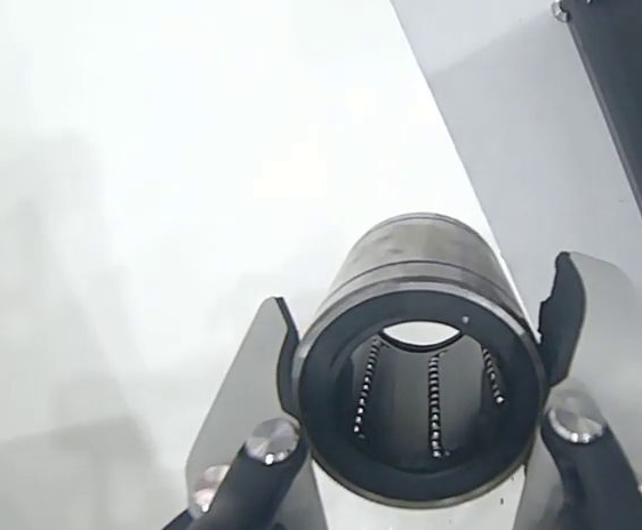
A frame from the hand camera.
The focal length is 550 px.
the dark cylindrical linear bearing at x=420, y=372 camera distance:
5.1 inches
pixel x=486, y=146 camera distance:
34.4 inches
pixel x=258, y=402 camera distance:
4.0 inches
